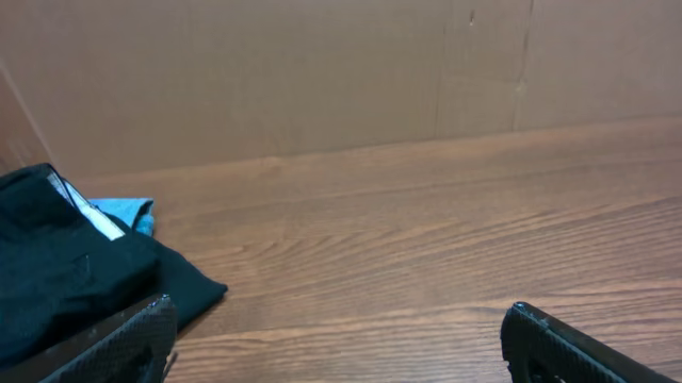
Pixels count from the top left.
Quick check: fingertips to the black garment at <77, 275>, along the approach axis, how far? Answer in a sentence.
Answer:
I'd say 14.0 cm.
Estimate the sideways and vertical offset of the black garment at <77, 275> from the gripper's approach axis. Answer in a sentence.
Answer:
It's 20.6 cm left and 10.2 cm down.
